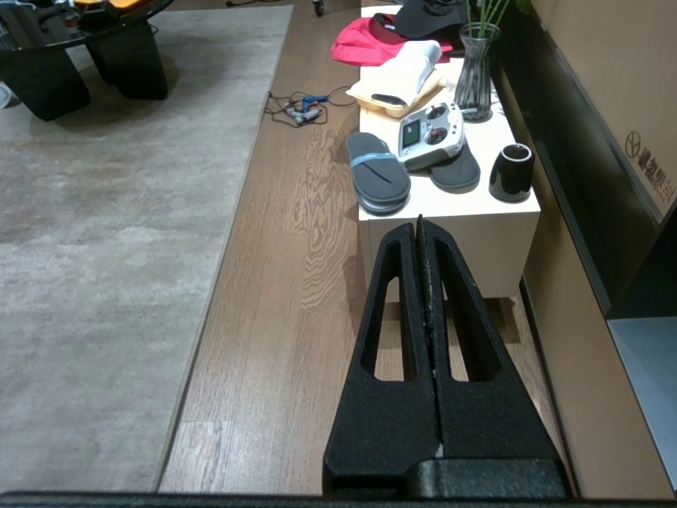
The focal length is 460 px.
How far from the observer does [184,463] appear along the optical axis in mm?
1050

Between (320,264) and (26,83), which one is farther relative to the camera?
(26,83)

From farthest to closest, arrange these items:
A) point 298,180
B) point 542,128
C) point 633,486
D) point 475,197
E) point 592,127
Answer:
1. point 298,180
2. point 542,128
3. point 475,197
4. point 592,127
5. point 633,486

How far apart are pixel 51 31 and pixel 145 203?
28.73 inches

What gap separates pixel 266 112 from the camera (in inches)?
78.65

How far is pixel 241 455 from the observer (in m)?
1.047

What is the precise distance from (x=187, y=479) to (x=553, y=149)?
1.102 m

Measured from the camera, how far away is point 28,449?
1.110 meters

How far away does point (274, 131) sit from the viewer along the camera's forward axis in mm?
1896

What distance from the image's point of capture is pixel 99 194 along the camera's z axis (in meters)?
1.723

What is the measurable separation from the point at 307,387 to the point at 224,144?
111.9cm

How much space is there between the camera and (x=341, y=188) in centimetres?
162.7

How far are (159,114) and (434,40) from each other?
130.1 cm

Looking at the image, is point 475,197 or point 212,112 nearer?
point 475,197

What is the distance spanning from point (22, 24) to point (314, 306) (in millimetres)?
1519

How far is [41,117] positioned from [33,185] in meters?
0.453

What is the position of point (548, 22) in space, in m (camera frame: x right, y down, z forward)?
(0.499, -0.552, 1.037)

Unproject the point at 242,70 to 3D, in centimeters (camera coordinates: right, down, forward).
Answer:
(-46.3, -89.9, 225.7)

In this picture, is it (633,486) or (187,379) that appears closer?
(633,486)

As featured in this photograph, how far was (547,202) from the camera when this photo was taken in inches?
39.69

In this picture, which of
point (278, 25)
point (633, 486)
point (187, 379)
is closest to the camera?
point (633, 486)

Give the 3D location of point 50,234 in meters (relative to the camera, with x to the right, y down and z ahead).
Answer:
(-0.960, -0.066, 1.602)

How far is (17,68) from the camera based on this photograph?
1.908 metres
